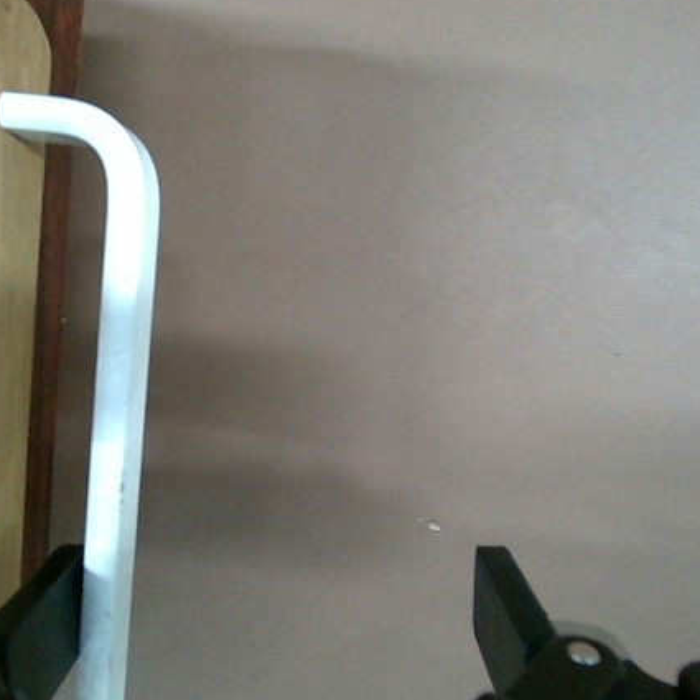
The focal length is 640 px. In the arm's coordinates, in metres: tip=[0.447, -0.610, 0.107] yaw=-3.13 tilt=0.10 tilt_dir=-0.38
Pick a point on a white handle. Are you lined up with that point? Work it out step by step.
White handle: at (42, 117)
Going straight down, the gripper lands at: (328, 467)
Error right in the image ≈ -0.045 m
Error up in the image ≈ 0.111 m
Image right, in the arm's axes = (cos(yaw), sin(yaw)) = (cos(-3.13), sin(-3.13)) = (-1.000, -0.012)
Image up, in the arm's axes = (-sin(yaw), cos(yaw)) = (0.012, -1.000)
Move = error right × image right + error up × image up = -0.045 × (-1.000, -0.012) + 0.111 × (0.012, -1.000) = (0.046, -0.110) m
New position = tip + move = (0.447, -0.610) + (0.046, -0.110) = (0.493, -0.720) m
Distance to move = √(0.046² + (-0.110)²) = 0.119 m
Lined up (within 0.02 m)? 0.119 ≥ 0.02, so no
